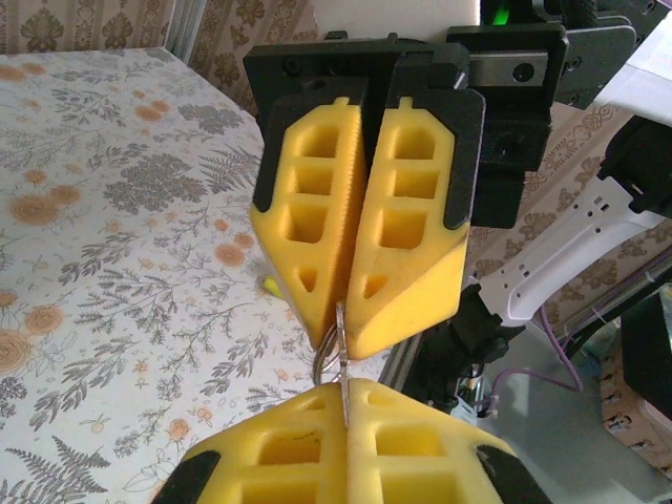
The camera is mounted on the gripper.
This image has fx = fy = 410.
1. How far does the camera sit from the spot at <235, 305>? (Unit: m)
The spot at <235, 305> lies at roughly 0.498 meters from the camera.
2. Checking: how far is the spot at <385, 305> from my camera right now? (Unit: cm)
The distance between the lens and the spot at <385, 305> is 9.1 centimeters.
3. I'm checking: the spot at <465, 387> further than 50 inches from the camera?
No
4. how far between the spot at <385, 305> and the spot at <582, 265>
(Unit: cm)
In the real scene, the spot at <385, 305> and the spot at <582, 265> are separated by 41.8 centimeters, point to point.
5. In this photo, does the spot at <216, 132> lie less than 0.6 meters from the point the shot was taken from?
No
